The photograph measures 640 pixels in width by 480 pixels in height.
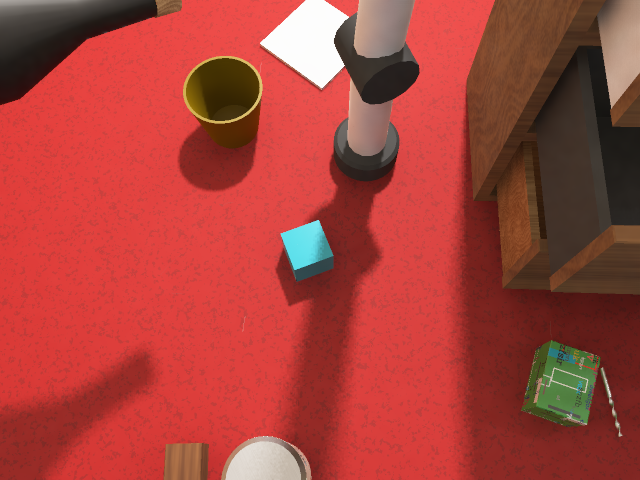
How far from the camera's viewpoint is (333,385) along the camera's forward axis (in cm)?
60.1

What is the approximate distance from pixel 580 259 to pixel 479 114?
0.895 feet

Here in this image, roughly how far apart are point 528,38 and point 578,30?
86mm

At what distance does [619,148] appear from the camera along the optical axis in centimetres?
52.0

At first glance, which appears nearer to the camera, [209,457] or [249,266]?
[209,457]

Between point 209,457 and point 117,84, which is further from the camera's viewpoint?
point 117,84

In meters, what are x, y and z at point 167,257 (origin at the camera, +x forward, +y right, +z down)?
(0.650, -0.165, 0.019)

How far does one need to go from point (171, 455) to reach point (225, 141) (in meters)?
0.333

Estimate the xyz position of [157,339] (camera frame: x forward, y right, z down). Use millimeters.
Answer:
(620, -168, 103)

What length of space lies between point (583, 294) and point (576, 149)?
0.243 metres

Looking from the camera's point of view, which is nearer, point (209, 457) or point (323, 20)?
point (209, 457)

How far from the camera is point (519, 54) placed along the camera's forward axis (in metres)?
0.509

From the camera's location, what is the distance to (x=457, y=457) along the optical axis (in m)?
0.575

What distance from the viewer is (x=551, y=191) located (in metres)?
0.488

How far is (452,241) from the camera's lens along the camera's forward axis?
2.137 feet

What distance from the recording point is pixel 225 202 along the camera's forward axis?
0.672 metres

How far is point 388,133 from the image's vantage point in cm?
65.9
